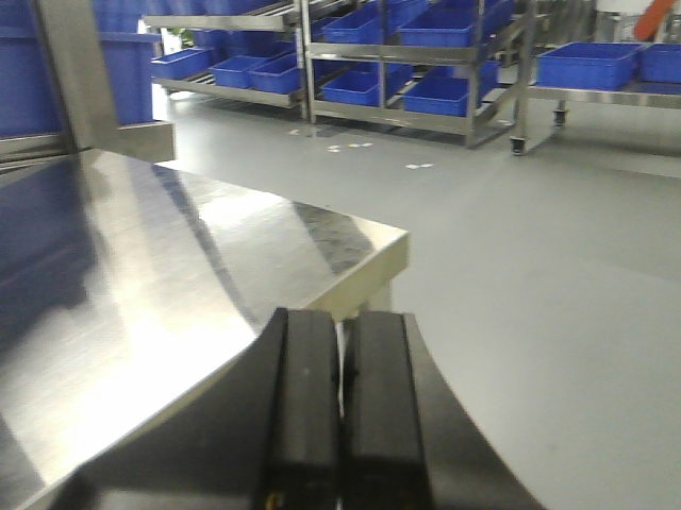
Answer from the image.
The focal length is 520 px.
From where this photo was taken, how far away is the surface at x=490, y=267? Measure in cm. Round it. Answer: Approx. 180cm
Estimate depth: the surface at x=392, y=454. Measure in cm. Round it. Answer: Approx. 7cm
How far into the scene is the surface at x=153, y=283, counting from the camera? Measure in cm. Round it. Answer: Approx. 42cm
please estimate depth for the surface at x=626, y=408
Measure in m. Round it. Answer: Approx. 1.23m
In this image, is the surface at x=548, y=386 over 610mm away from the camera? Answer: Yes
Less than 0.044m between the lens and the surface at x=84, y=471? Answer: No
